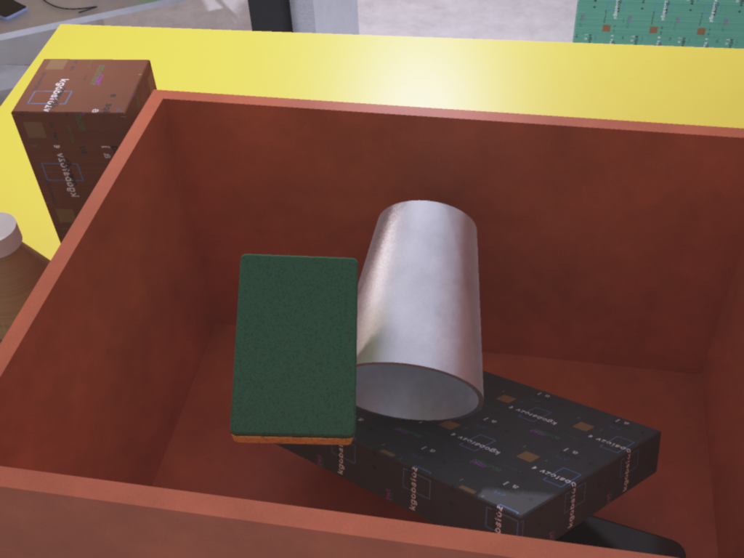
Of the cup at (420, 316) and point (189, 159), which has the smaller depth?
cup at (420, 316)
distance camera the sponge at (296, 350)
Report lengths in centimetres. Number only.
47.3
Which is nearer to the camera, would you say: point (600, 431) or point (615, 403)?
point (600, 431)
